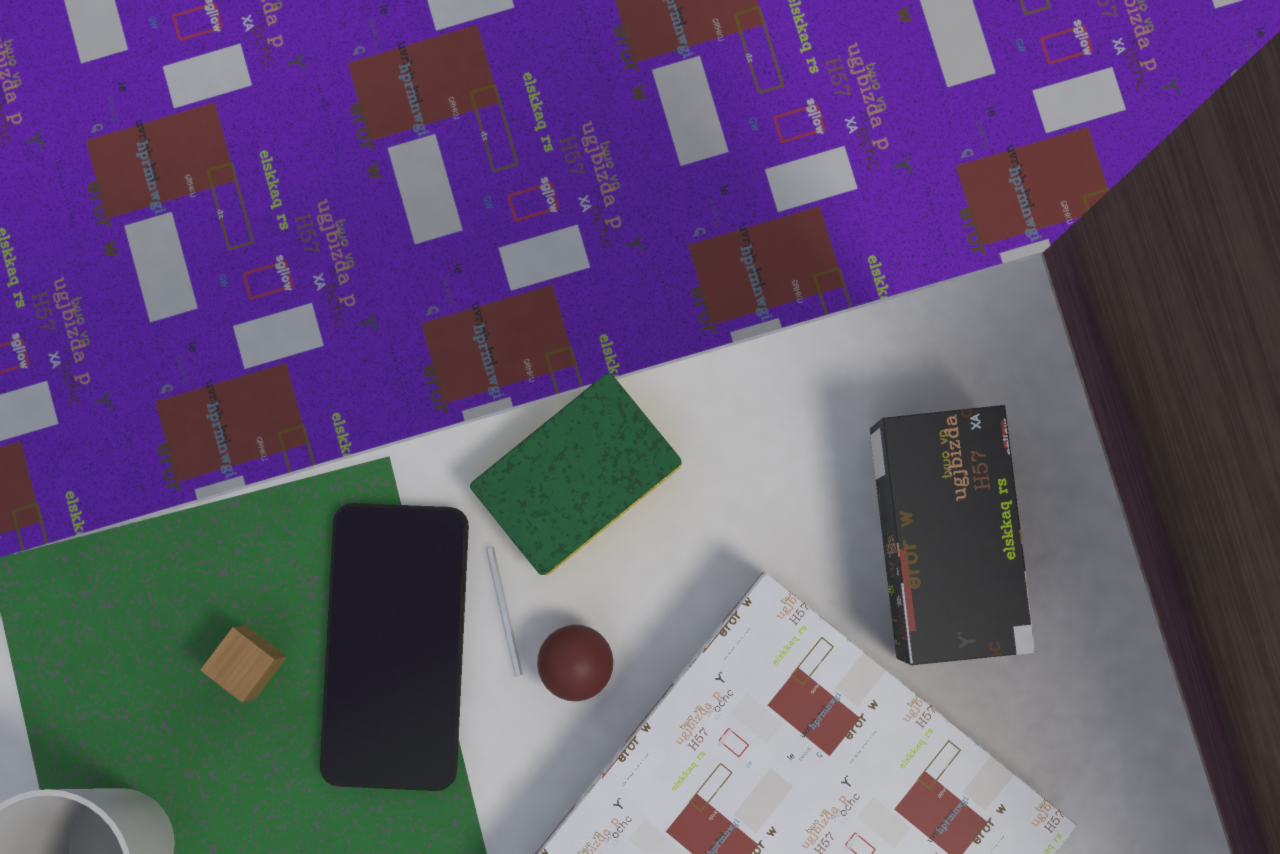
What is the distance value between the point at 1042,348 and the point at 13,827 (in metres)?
0.625

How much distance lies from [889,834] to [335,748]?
1.029ft

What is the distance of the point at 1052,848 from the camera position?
0.913 meters

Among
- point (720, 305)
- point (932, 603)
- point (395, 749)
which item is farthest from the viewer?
point (720, 305)

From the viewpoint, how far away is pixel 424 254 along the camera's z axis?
1.739 metres

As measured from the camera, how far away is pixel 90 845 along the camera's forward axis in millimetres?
978

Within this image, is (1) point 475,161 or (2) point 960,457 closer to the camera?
(2) point 960,457

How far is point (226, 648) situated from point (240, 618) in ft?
0.111

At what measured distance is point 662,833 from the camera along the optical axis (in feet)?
3.023

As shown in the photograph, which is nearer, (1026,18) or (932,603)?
(932,603)

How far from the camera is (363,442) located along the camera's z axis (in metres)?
1.726

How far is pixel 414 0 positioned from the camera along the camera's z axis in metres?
1.762

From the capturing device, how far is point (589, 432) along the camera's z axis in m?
0.964

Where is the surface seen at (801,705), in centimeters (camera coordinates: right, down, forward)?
(8.7, 15.0, 92.5)

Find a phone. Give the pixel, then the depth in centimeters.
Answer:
[394,647], 97.7 centimeters

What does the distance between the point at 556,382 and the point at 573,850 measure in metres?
0.848

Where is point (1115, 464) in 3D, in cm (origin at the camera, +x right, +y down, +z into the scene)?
(29.3, 2.3, 105.4)

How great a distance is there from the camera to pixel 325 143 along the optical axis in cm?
175.3
